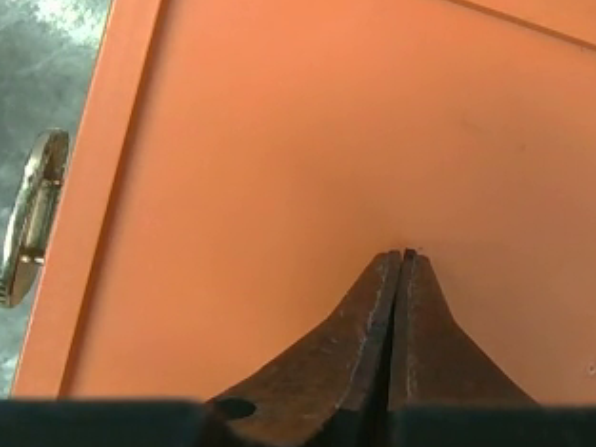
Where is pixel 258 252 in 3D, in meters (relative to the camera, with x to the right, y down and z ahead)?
(-0.007, 0.005, 0.146)

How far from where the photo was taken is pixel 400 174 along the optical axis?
0.15 m

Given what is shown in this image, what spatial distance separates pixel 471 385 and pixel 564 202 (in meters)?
0.08

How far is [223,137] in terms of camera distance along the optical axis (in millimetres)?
142

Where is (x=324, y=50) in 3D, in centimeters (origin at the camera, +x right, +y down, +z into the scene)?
(0.5, -3.3, 14.1)

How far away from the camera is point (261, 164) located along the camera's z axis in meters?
0.14

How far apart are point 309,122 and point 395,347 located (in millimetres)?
59

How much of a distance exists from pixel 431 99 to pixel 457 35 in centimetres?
1.4

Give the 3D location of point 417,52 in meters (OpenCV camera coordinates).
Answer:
(0.023, -0.033, 0.142)

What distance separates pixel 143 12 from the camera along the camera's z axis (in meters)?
0.14

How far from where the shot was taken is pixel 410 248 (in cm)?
15.0

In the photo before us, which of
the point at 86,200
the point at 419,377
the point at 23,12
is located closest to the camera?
the point at 419,377

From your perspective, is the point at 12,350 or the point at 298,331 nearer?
the point at 298,331

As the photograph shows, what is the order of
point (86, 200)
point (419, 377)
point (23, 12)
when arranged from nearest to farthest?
point (419, 377) < point (86, 200) < point (23, 12)

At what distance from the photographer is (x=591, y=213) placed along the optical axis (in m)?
0.15

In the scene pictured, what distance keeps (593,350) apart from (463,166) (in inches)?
2.04

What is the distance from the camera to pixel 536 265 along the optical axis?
15.4cm

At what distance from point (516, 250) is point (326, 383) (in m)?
0.08

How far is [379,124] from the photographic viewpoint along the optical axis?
0.474ft

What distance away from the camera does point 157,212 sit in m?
0.14

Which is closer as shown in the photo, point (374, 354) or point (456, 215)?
point (374, 354)

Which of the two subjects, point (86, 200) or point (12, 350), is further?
point (12, 350)
